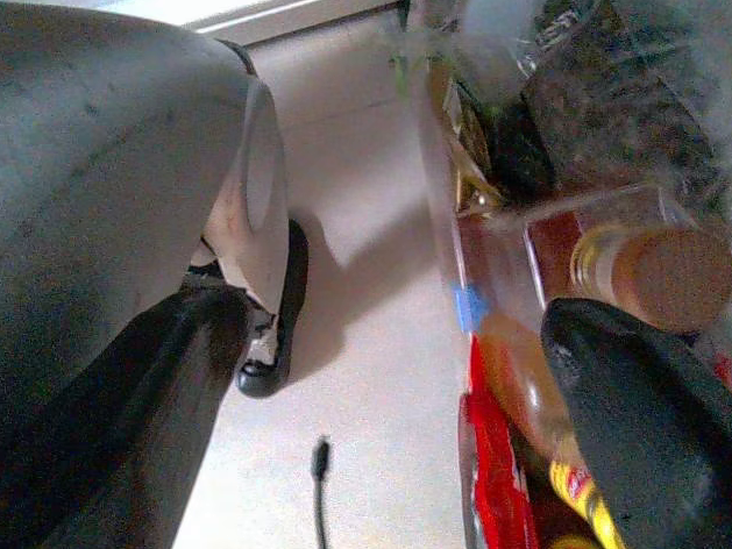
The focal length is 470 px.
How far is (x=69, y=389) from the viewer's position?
64mm

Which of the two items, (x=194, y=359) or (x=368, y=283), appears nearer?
(x=194, y=359)

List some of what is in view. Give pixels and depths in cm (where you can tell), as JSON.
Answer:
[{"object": "thin dark cable", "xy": [319, 490]}, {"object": "pale tiled floor", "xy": [368, 346], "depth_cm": 57.7}]

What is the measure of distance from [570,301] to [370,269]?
48.4 centimetres

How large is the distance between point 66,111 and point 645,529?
127 mm

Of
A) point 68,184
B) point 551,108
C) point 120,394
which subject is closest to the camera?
point 120,394

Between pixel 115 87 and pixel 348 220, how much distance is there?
47.7 cm

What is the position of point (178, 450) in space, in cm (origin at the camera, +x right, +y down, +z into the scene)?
(-2.8, 2.7, 7.2)

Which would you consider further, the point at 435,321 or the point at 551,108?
the point at 435,321

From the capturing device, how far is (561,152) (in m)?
0.267

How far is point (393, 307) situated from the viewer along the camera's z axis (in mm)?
577

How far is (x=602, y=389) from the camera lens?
0.080 metres

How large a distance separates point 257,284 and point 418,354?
0.356 meters

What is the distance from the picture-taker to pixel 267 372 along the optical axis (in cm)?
54.9

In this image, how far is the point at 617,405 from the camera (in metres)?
0.076

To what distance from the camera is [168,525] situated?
7.2cm

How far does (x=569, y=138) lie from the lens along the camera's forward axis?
255mm

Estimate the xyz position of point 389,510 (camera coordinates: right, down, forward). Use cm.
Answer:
(2.9, 28.8, 57.8)
